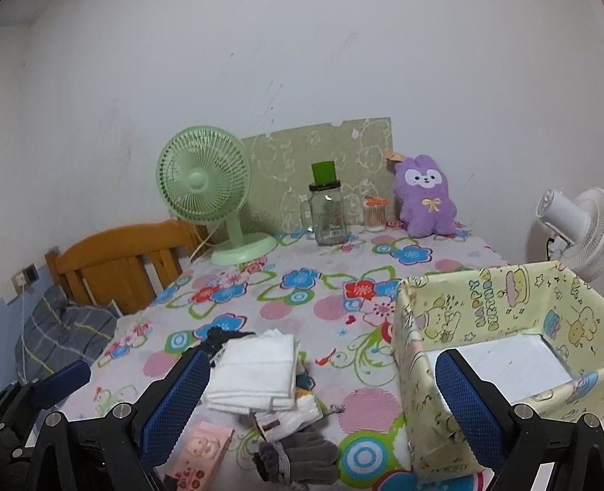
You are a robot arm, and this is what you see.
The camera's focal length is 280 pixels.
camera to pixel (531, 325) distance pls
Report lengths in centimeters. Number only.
23.4
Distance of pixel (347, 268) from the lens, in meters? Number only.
0.510
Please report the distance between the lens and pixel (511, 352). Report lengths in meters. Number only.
0.219
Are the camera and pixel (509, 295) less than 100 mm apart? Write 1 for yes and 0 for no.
0
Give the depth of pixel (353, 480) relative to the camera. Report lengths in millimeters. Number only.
157
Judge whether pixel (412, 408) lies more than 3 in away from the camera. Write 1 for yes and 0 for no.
1
